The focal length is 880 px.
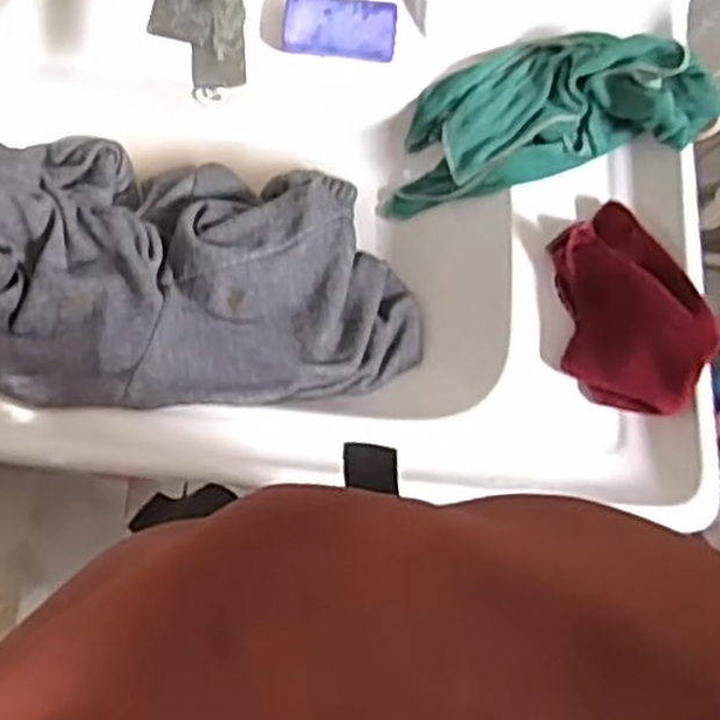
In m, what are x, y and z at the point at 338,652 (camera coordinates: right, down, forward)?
(-0.009, 0.092, 0.308)

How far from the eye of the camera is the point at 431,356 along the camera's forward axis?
31.06 inches

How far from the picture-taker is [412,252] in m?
0.836

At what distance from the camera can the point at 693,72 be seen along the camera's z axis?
71.8 centimetres

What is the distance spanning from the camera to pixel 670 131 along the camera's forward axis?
736 mm

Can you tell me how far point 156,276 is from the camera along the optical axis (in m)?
0.755

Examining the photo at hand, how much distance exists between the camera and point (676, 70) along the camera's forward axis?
721mm

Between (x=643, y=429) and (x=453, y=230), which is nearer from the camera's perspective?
(x=643, y=429)

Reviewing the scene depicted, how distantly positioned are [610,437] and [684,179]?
8.53 inches

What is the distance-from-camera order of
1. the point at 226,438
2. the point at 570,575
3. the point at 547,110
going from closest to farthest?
the point at 570,575, the point at 226,438, the point at 547,110

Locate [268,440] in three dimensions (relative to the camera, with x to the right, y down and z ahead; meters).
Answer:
(-0.072, 0.058, 0.687)

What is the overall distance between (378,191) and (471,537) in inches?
21.57

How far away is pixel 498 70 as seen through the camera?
2.507 ft

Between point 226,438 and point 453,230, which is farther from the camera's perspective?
point 453,230

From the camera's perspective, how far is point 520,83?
29.91 inches

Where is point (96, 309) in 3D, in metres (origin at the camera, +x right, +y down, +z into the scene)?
(-0.219, -0.043, 0.712)

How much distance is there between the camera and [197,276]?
0.749m

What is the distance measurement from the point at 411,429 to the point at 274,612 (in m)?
0.403

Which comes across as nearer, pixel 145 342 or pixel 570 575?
pixel 570 575

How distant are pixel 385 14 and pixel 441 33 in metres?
0.055

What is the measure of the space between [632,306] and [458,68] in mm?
256

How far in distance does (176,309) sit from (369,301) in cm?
16.9

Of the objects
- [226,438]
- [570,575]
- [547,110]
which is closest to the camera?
[570,575]
